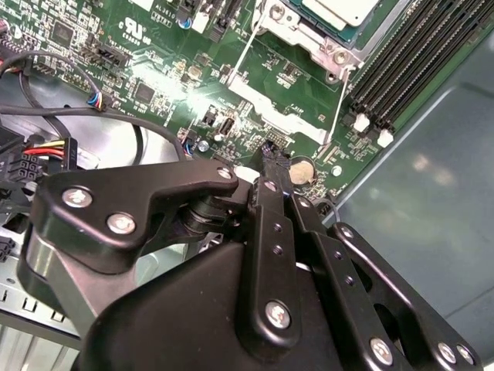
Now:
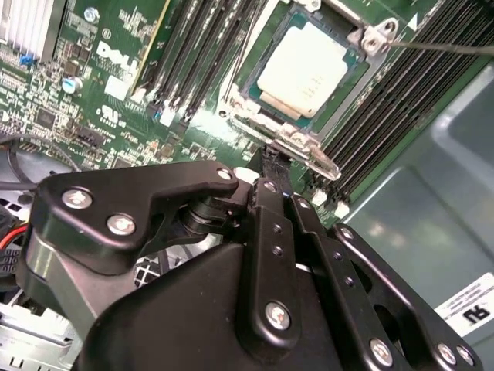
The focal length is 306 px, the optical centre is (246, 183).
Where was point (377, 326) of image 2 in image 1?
on the gripper
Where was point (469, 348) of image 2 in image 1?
on the gripper
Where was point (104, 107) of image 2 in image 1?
[127, 20]
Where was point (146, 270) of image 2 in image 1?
hidden
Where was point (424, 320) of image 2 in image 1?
on the gripper
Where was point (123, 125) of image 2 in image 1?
[148, 42]
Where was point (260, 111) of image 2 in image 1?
[301, 21]
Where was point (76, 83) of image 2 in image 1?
out of view
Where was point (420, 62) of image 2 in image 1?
out of view
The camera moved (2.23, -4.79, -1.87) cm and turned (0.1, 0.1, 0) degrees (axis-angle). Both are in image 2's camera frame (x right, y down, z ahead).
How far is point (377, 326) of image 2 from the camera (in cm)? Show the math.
Same point in image 1: it moves with the camera, so can't triangulate
Depth ≈ 7.4 cm
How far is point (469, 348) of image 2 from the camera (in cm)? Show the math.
Same point in image 1: it moves with the camera, so can't triangulate
Depth ≈ 8.8 cm
